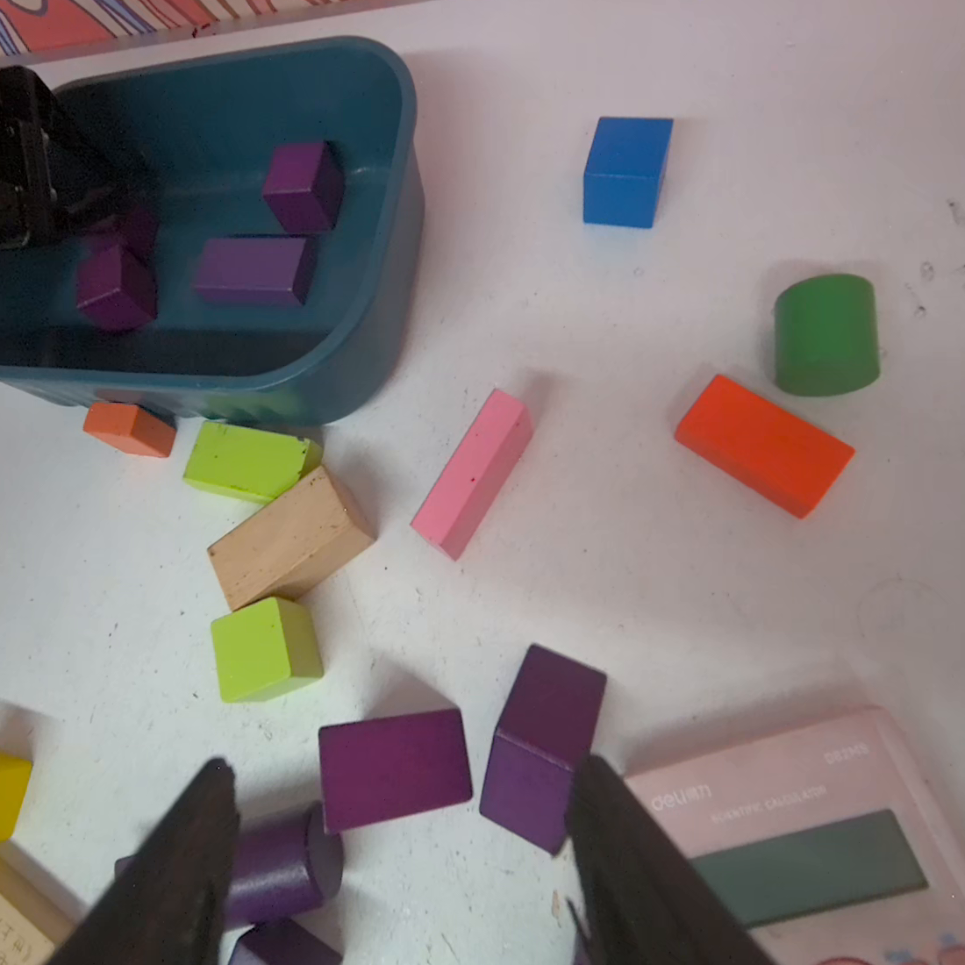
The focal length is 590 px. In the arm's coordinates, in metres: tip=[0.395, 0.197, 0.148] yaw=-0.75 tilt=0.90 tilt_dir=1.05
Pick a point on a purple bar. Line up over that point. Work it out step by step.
Purple bar: at (395, 766)
Where the gripper would land: (496, 761)
Error right in the picture: about -0.035 m
Error up in the picture: about -0.002 m
Picture right, in the arm's axes = (cos(yaw), sin(yaw)) = (cos(-0.75), sin(-0.75)) = (0.732, -0.682)
Picture up, in the arm's axes = (-sin(yaw), cos(yaw)) = (0.682, 0.732)
Move = error right * picture right + error up * picture up = -0.035 * (0.732, -0.682) + (-0.002) * (0.682, 0.732) = (-0.027, 0.022) m
Target = tip + move = (0.395, 0.197) + (-0.027, 0.022) = (0.368, 0.219) m
Length of the move = sqrt((-0.027)^2 + 0.022^2) = 0.035 m
Lined up already (within 0.02 m)? 0.035 >= 0.02, so no
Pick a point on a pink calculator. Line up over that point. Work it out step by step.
Pink calculator: at (804, 820)
Where the gripper would land: (496, 761)
Error right in the picture: about 0.089 m
Error up in the picture: about -0.013 m
Picture right, in the arm's axes = (cos(yaw), sin(yaw)) = (cos(-0.75), sin(-0.75)) = (0.732, -0.682)
Picture up, in the arm's axes = (-sin(yaw), cos(yaw)) = (0.682, 0.732)
Move = error right * picture right + error up * picture up = 0.089 * (0.732, -0.682) + (-0.013) * (0.682, 0.732) = (0.056, -0.070) m
Target = tip + move = (0.395, 0.197) + (0.056, -0.070) = (0.451, 0.127) m
Length of the move = sqrt(0.056^2 + (-0.070)^2) = 0.090 m
Lined up already (within 0.02 m)? 0.090 >= 0.02, so no
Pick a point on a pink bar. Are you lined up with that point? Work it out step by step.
Pink bar: at (470, 481)
Where the gripper would land: (496, 761)
Error right in the picture: about -0.004 m
Error up in the picture: about 0.089 m
Picture right, in the arm's axes = (cos(yaw), sin(yaw)) = (cos(-0.75), sin(-0.75)) = (0.732, -0.682)
Picture up, in the arm's axes = (-sin(yaw), cos(yaw)) = (0.682, 0.732)
Move = error right * picture right + error up * picture up = -0.004 * (0.732, -0.682) + 0.089 * (0.682, 0.732) = (0.058, 0.068) m
Target = tip + move = (0.395, 0.197) + (0.058, 0.068) = (0.453, 0.265) m
Length of the move = sqrt(0.058^2 + 0.068^2) = 0.089 m
Lined up (within 0.02 m)? 0.089 >= 0.02, so no
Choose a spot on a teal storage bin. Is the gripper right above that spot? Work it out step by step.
Teal storage bin: at (313, 371)
Where the gripper would land: (496, 761)
Error right in the picture: about -0.055 m
Error up in the picture: about 0.122 m
Picture right, in the arm's axes = (cos(yaw), sin(yaw)) = (cos(-0.75), sin(-0.75)) = (0.732, -0.682)
Picture up, in the arm's axes = (-sin(yaw), cos(yaw)) = (0.682, 0.732)
Move = error right * picture right + error up * picture up = -0.055 * (0.732, -0.682) + 0.122 * (0.682, 0.732) = (0.043, 0.127) m
Target = tip + move = (0.395, 0.197) + (0.043, 0.127) = (0.438, 0.324) m
Length of the move = sqrt(0.043^2 + 0.127^2) = 0.134 m
Lined up (within 0.02 m)? 0.134 >= 0.02, so no
